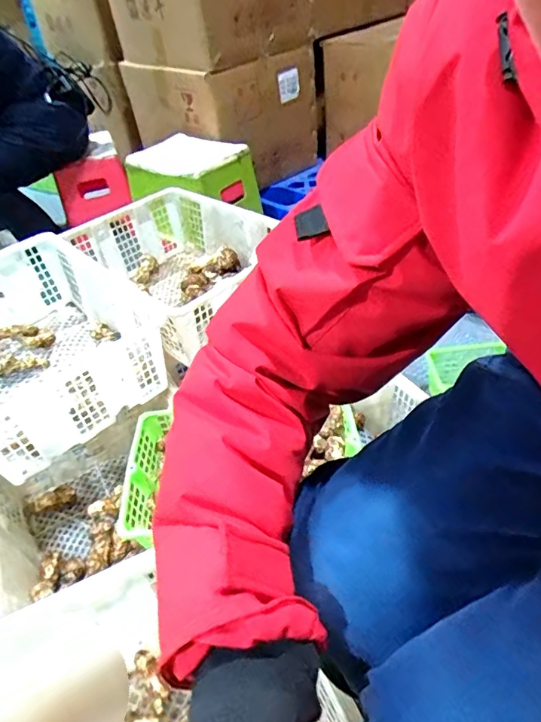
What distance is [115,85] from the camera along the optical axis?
1.68m

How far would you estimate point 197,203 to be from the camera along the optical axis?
1.12 m

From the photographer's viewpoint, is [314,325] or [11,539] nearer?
[314,325]

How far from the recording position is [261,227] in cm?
98.6

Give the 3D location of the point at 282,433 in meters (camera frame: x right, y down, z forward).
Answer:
(0.008, 0.050, 0.313)

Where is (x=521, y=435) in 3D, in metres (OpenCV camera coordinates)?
(0.175, 0.052, 0.321)

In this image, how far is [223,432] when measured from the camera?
30.0cm

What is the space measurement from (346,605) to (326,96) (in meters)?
1.56

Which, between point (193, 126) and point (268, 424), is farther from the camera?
point (193, 126)

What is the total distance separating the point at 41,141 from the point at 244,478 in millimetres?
1431

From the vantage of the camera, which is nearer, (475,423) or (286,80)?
(475,423)

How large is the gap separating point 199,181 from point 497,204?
3.597ft

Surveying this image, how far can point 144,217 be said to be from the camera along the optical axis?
1.11 meters

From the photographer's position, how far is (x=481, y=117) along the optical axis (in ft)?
0.60

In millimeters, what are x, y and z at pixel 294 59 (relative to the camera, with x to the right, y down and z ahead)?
(71, -903, 1378)

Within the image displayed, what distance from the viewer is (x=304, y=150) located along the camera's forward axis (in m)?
1.51

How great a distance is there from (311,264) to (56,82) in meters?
1.45

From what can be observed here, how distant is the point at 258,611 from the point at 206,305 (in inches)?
23.91

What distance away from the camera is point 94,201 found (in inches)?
62.64

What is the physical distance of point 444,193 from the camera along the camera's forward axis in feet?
0.69

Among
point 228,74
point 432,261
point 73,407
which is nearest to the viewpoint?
point 432,261

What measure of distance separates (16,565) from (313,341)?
644 millimetres

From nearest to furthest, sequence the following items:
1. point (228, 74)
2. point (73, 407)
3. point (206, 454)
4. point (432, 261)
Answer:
point (432, 261) → point (206, 454) → point (73, 407) → point (228, 74)
